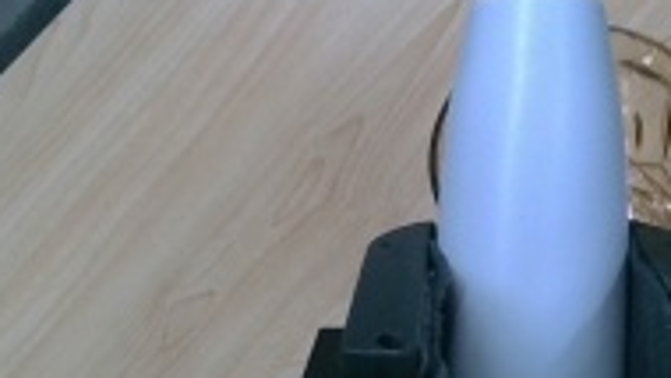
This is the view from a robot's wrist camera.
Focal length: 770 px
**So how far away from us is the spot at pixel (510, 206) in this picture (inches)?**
3.6 inches.

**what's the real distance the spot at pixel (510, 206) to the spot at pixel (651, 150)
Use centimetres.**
17.5 centimetres.

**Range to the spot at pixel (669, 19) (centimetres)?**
31.4 centimetres.

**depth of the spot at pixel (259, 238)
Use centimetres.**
33.7 centimetres.

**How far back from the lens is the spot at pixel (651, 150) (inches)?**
9.6 inches.

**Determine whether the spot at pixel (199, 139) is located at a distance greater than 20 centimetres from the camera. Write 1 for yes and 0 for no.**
1

